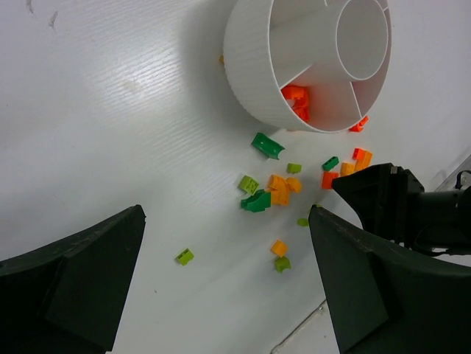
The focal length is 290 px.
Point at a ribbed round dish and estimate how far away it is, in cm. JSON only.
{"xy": [251, 66], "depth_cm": 23.2}
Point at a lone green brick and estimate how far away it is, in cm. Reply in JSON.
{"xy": [185, 256], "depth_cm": 30.8}
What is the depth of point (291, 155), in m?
0.361
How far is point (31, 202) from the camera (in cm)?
23.1
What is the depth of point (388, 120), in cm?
45.0
